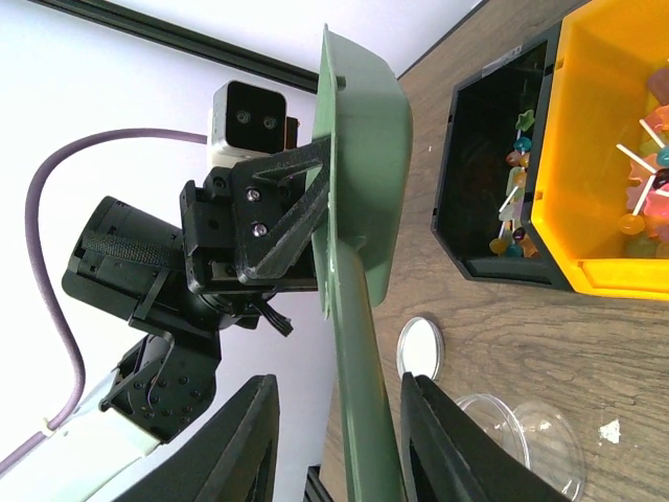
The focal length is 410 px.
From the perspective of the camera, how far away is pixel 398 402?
1.697 ft

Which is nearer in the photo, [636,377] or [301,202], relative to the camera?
[301,202]

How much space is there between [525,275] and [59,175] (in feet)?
2.27

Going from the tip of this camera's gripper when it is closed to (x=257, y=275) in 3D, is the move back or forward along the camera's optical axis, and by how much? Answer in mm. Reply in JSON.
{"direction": "forward", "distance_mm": 114}

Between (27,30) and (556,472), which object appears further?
(27,30)

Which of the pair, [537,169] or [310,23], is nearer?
[537,169]

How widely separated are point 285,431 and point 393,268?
38.8cm

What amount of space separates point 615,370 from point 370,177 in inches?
10.27

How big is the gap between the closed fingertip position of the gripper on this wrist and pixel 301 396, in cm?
71.2

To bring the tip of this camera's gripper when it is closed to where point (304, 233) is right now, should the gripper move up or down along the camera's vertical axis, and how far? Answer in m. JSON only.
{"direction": "up", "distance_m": 0.043}

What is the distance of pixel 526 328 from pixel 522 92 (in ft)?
0.68

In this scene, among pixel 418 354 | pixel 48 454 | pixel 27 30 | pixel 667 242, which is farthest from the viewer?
pixel 27 30

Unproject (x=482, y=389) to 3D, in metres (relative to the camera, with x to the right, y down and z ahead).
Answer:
(0.143, 0.132, 0.386)

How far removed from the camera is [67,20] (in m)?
0.66

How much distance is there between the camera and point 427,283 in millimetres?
509

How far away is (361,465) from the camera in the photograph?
74 mm

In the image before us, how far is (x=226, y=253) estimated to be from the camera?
225 mm

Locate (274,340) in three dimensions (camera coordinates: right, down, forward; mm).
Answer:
(-107, 164, 751)

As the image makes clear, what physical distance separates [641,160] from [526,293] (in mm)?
138

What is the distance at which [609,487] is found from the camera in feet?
0.86

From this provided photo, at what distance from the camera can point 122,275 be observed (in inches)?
10.51

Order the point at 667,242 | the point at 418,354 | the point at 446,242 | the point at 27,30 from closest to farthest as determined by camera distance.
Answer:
1. the point at 667,242
2. the point at 446,242
3. the point at 418,354
4. the point at 27,30

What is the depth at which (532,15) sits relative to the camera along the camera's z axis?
418 millimetres

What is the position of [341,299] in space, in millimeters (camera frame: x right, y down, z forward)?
(2, 12, 103)

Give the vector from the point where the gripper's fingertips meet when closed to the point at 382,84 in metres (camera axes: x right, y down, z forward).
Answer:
(0.013, -0.085, 0.027)

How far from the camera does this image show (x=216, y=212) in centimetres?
22.5

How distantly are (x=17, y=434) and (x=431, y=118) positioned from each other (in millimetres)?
770
